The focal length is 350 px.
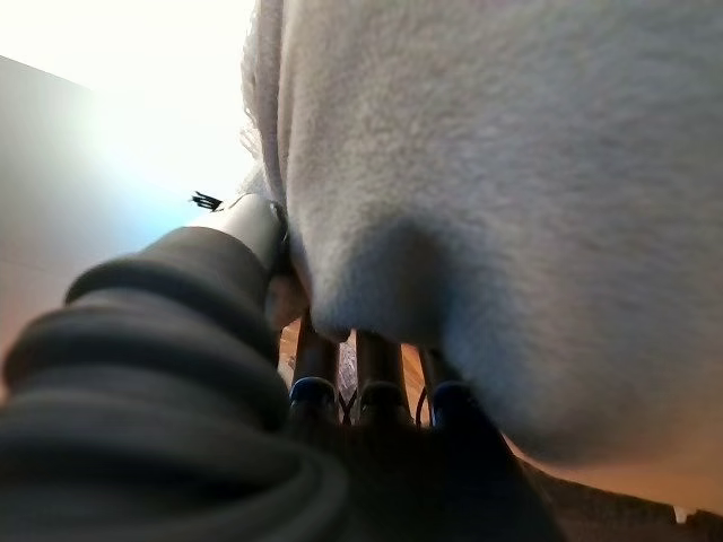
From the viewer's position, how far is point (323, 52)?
0.262 ft

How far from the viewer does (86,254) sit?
662 millimetres

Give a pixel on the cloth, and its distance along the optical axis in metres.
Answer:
[510, 203], 0.061 metres

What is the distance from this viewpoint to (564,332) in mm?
61

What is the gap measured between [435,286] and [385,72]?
4.5 centimetres

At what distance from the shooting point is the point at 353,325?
0.09 metres

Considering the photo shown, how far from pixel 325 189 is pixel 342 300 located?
0.092ft

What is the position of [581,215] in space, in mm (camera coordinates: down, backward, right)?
(-6, -56, 38)

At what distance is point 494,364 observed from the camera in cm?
7.0

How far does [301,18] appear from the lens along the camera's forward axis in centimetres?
8.1

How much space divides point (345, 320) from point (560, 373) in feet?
0.14

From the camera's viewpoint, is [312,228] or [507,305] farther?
[312,228]

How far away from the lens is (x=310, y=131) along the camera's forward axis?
8.8 cm

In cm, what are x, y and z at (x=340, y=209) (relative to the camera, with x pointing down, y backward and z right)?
(-1.0, -8.3, 0.1)

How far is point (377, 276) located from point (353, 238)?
10 mm

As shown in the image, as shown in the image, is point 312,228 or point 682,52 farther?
point 312,228

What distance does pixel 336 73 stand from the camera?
0.260 ft
